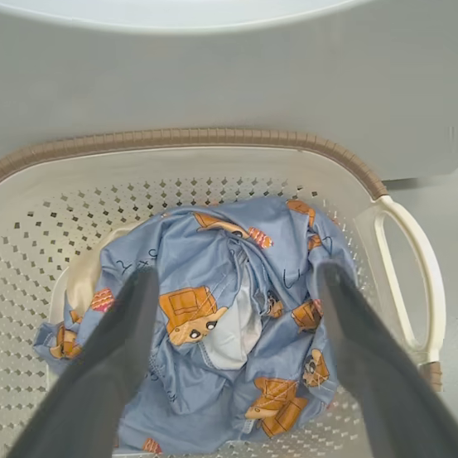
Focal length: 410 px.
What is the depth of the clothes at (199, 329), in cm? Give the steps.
Real size ≈ 16.8 cm
Opposite edges: (171, 209), (226, 442)
Size in the image = sqrt((226 - 171)^2 + (442 - 209)^2) = 239 px
Distance = focal length * real size / size in the image = 410 * 16.8 / 239 = 28.8 cm
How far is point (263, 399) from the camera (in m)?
0.271
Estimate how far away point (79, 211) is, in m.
0.294
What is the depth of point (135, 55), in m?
0.201
